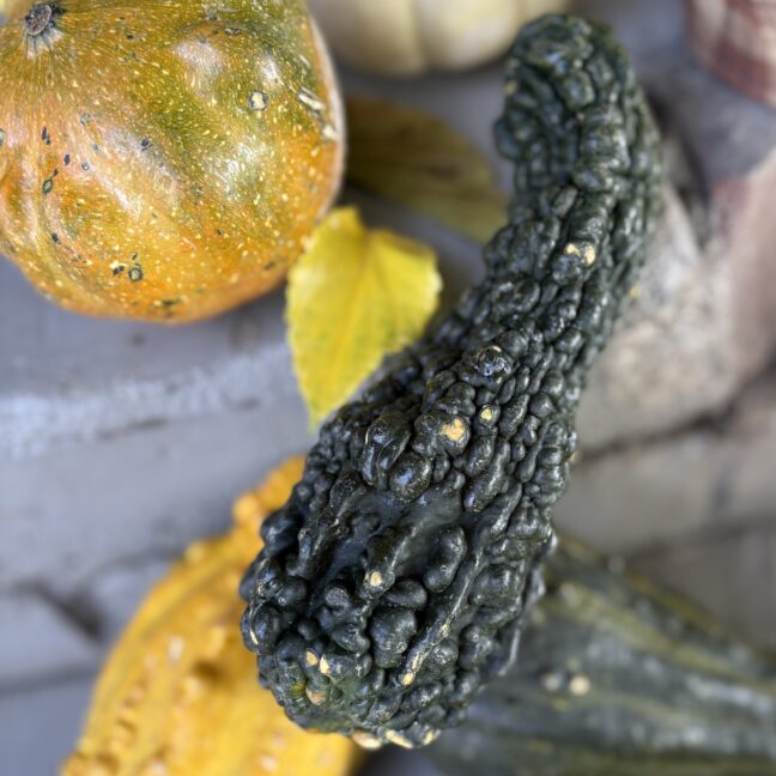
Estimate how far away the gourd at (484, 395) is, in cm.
33.5
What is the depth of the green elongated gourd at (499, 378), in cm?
33.5
